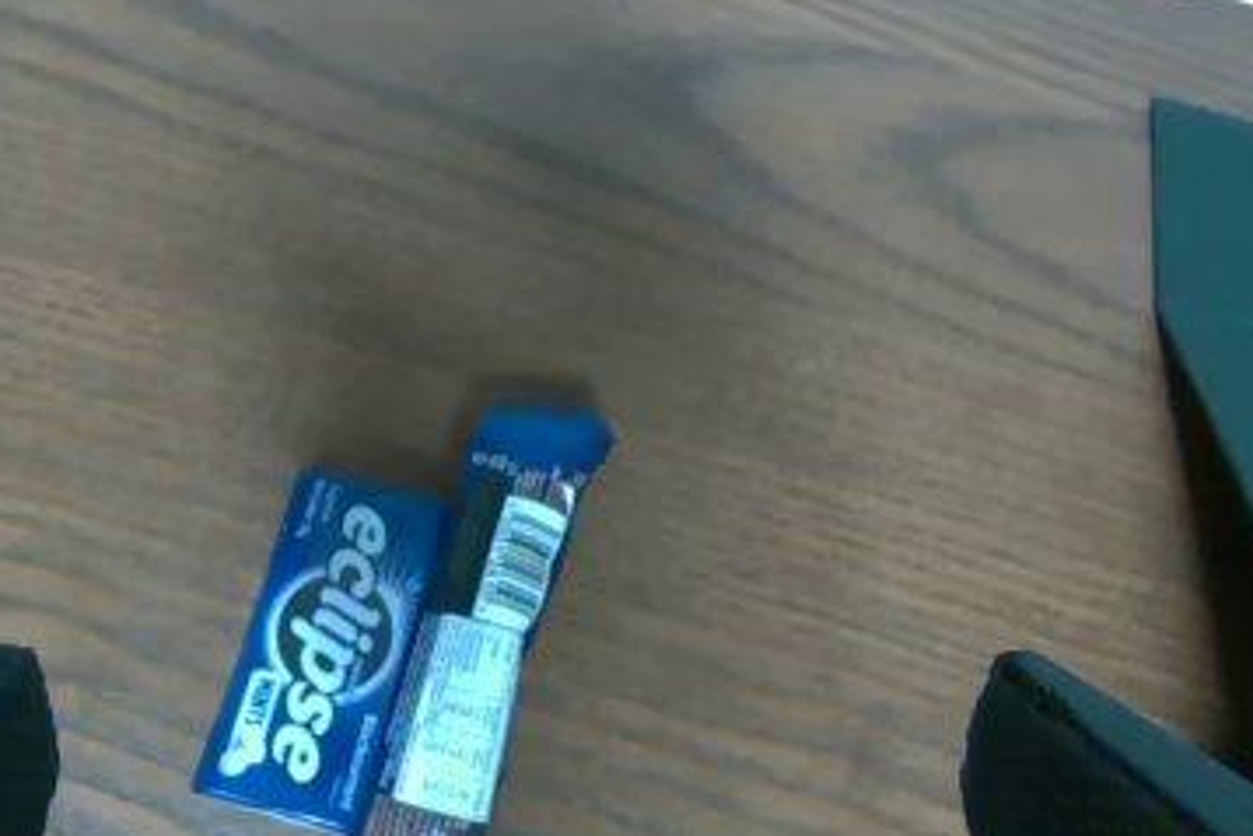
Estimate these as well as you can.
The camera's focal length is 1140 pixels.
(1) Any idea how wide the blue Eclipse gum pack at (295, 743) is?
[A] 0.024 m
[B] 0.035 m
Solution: [B]
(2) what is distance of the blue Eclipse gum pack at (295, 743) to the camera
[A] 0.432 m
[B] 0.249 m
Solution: [B]
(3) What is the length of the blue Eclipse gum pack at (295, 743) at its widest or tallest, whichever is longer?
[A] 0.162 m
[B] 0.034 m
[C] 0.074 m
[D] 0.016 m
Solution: [C]
